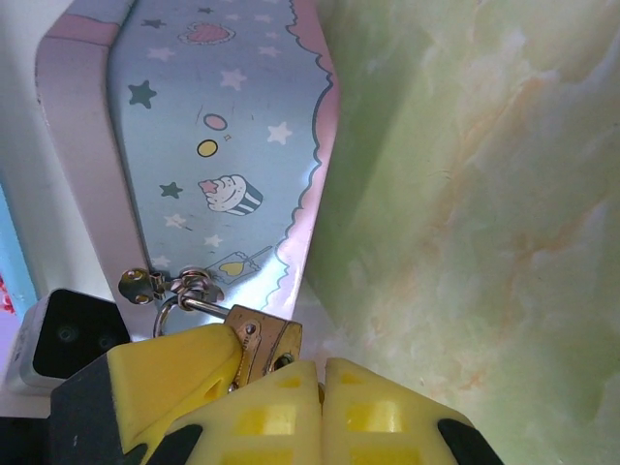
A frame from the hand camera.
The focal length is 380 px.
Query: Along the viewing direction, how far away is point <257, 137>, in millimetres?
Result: 96
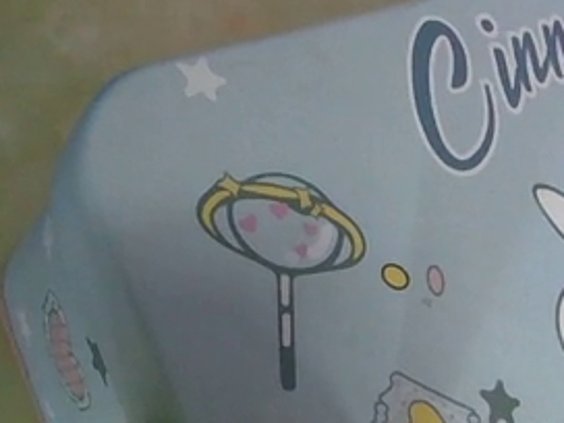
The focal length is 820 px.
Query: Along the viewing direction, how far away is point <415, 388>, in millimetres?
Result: 102
